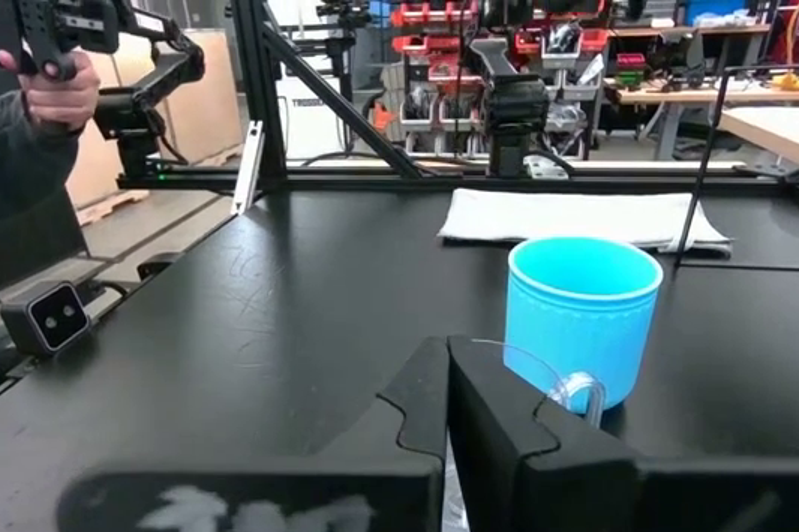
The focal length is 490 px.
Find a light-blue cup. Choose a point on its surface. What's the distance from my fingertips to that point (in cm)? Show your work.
Where the fingertips would meet: at (442, 354), depth ≈ 10.9 cm
Light-blue cup: at (582, 279), depth ≈ 32.7 cm
Forward = object depth − fingertip depth = 32.7 − 10.9 = 21.8 cm
Right of the fingertips ≈ 11.6 cm
Down from the fingertips ≈ -1.3 cm
Total distance = √(forward² + right² + down²) = √(21.8² + 11.6² + (-1.3)²) = 24.7 cm
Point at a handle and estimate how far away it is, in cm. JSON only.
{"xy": [579, 382], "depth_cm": 21.8}
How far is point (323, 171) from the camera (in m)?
0.792
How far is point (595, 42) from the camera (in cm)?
202.0
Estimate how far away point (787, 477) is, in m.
0.034
